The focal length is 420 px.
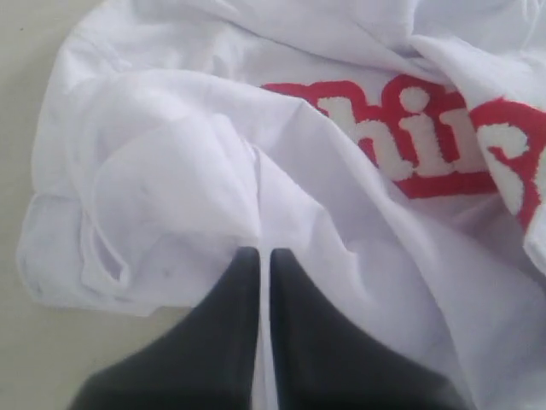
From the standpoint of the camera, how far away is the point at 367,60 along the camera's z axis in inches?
11.12

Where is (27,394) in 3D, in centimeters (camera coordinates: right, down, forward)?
(-11.7, 10.0, 20.3)

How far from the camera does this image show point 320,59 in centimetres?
29.2

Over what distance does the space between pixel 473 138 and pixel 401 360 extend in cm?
22.5

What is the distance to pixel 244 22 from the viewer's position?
300mm

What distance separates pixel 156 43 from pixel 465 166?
21.9 centimetres

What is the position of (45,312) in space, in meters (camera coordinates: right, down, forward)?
(-0.117, 0.065, 0.219)

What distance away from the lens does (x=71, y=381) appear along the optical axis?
20.5 cm

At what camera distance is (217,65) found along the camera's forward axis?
0.931ft

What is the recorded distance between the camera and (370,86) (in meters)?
0.28

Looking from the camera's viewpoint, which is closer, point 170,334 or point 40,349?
point 170,334

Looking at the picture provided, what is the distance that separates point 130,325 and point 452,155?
20.5cm

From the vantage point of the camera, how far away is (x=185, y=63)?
28.6 centimetres

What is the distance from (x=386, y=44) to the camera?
0.900 feet

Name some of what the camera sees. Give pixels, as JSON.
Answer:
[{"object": "shirt", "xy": [171, 171]}]

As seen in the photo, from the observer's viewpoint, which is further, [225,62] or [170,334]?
[225,62]

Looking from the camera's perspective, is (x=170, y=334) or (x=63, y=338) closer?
(x=170, y=334)
